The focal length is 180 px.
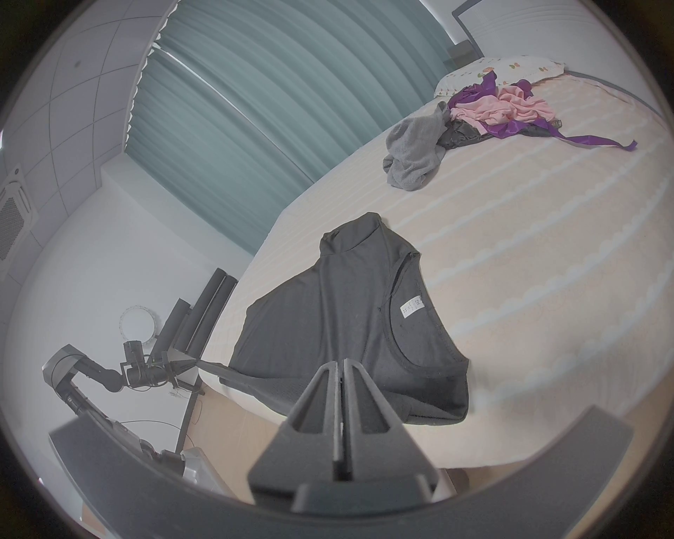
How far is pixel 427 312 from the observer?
0.209 metres

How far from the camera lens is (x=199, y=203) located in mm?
2035

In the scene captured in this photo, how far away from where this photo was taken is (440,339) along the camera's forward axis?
17.7 centimetres

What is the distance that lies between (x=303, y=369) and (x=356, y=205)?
0.466 m

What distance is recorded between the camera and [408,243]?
0.962ft

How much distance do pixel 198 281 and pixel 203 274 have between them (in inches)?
5.05

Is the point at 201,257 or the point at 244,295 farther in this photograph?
the point at 201,257

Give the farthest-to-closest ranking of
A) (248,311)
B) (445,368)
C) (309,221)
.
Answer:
(309,221), (248,311), (445,368)

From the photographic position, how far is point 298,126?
133.0 cm

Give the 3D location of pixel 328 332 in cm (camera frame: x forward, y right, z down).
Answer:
(29.7, -1.5, 10.4)

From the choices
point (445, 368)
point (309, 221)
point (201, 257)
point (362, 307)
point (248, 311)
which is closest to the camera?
point (445, 368)

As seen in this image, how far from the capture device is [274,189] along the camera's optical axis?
185.1 centimetres

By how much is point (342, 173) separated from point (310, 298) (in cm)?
83.4

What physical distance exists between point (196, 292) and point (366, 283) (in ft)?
8.176

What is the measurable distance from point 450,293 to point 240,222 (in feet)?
8.675

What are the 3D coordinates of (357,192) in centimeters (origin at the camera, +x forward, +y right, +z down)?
(60.4, 7.4, -27.2)

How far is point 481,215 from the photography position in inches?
8.75

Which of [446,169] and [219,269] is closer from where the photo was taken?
[446,169]

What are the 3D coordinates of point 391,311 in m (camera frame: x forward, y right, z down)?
(0.248, 0.077, 0.058)

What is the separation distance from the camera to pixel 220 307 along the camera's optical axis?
2.058 m

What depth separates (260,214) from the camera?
7.057 ft

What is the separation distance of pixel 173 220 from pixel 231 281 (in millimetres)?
1188

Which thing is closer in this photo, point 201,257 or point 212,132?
point 212,132
